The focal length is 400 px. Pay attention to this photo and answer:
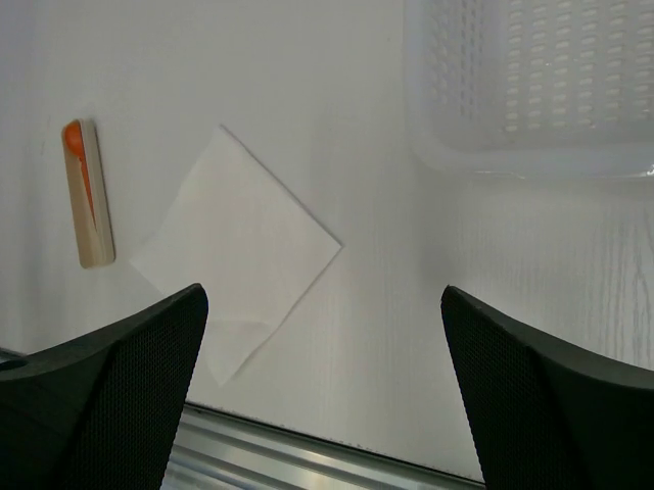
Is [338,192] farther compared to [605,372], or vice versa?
[338,192]

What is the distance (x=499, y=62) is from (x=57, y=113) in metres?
0.601

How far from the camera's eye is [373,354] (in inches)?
13.93

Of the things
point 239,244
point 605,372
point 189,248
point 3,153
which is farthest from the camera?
point 3,153

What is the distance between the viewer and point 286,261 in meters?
0.393

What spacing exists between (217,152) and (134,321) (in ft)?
1.179

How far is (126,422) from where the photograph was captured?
0.090 metres

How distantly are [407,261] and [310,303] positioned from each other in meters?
0.104

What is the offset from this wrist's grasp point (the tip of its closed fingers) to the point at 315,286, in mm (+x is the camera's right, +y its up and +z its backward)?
(-10, -22, -231)

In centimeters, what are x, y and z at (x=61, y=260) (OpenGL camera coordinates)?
(-39.3, -2.4, -58.5)

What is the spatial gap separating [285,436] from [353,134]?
0.992 ft

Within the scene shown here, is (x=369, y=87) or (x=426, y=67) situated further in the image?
(x=369, y=87)

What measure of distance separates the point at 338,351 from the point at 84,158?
1.389 feet

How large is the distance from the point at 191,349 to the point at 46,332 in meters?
0.624

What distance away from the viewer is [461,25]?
29.3cm

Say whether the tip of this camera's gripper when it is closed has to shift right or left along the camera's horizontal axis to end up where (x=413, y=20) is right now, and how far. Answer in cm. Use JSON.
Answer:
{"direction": "right", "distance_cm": 5.3}

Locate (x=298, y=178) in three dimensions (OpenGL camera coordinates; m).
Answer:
(-0.029, 0.064, -0.386)

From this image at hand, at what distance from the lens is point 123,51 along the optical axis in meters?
0.510

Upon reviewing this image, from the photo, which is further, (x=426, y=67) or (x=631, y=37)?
(x=631, y=37)

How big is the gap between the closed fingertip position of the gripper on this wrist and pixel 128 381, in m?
0.074

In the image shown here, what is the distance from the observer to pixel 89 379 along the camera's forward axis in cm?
7.6

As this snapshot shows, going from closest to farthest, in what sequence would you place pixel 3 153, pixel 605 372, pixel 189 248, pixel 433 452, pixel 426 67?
pixel 605 372 → pixel 426 67 → pixel 433 452 → pixel 189 248 → pixel 3 153

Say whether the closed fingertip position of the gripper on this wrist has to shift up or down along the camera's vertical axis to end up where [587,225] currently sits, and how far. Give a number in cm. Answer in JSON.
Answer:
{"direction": "up", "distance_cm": 3.2}

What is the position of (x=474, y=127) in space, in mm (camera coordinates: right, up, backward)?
(113, 91, -308)

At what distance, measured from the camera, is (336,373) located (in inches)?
14.63

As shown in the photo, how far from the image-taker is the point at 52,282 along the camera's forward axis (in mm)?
598

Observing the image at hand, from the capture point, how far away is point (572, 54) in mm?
276
